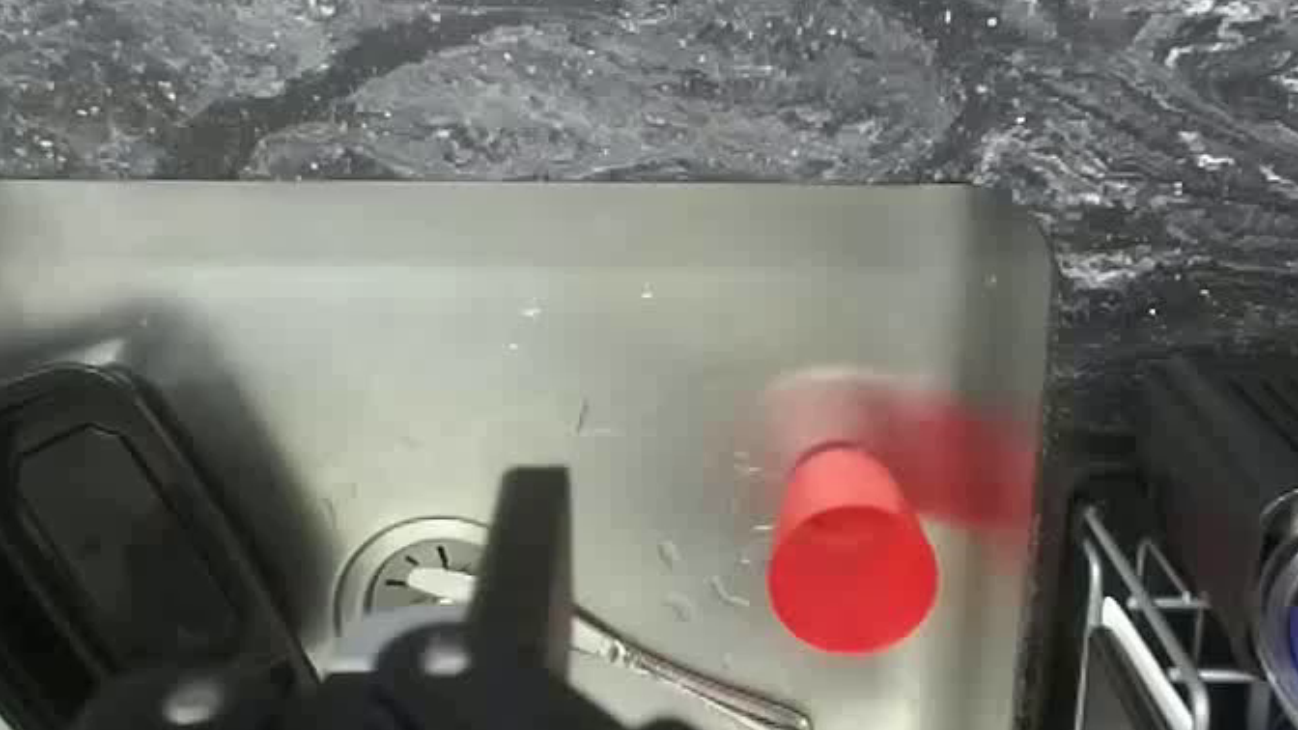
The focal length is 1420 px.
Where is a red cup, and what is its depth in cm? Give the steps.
Position in the image: (852, 559)
Edge pixels: (840, 651), (873, 457)
Span in the image = √((873 - 840)² + (651 - 457)²) = 197 px
Actual span ≈ 9.1 cm
Depth = focal length × actual span / span in the image = 1420 × 9.1 / 197 = 65.6 cm
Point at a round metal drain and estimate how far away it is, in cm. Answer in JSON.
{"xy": [433, 543], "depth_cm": 73.4}
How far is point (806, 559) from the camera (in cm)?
62.9
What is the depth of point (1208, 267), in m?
0.517
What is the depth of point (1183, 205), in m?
0.509
